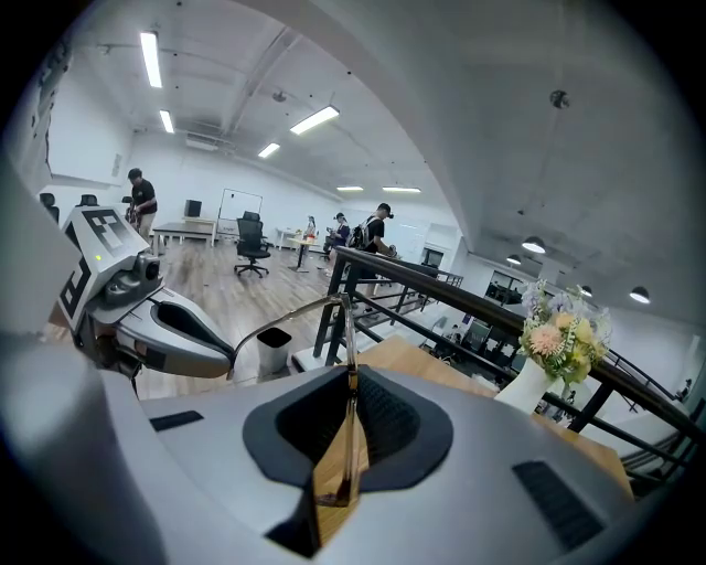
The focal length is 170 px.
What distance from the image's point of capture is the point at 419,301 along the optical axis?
10.435ft

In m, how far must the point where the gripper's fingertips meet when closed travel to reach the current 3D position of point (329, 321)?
1.15

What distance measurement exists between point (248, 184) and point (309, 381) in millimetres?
6026

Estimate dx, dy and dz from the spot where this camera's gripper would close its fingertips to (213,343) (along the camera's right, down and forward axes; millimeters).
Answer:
(-128, 4, 19)

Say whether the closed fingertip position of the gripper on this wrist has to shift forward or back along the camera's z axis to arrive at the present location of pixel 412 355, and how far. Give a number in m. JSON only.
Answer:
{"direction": "forward", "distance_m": 0.445}

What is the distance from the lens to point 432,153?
1.33 meters

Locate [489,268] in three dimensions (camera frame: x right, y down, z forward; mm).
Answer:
(4837, -563, 5023)

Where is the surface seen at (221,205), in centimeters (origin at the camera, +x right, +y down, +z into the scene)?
(-389.5, -229.4, 382.1)

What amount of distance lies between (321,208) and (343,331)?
5.77 meters

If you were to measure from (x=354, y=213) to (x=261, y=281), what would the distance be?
4.10m

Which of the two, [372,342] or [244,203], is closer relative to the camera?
[372,342]

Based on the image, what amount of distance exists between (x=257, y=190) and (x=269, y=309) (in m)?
4.46

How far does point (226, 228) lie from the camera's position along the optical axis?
4.10 metres

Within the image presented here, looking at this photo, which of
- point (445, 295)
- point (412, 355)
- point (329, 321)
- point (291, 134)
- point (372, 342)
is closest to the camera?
point (412, 355)

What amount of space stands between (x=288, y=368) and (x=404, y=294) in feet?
5.16

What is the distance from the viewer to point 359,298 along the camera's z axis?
3.192 feet

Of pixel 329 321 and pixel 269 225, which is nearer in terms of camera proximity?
pixel 329 321

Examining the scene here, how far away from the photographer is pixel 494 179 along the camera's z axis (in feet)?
7.51

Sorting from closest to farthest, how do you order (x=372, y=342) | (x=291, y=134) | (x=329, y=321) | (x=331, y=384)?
(x=331, y=384) < (x=329, y=321) < (x=372, y=342) < (x=291, y=134)

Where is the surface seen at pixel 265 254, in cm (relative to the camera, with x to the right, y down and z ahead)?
(-162.5, -54.5, 278.9)

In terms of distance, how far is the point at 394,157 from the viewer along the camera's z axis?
3.62m

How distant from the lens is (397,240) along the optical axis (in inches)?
199.27

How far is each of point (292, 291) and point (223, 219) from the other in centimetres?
370.7

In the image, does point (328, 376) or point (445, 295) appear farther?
point (445, 295)

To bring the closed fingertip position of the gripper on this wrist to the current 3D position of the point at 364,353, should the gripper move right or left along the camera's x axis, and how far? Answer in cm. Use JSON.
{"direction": "right", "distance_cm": 3.8}

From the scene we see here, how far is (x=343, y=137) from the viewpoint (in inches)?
126.23

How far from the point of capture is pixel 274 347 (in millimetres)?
1257
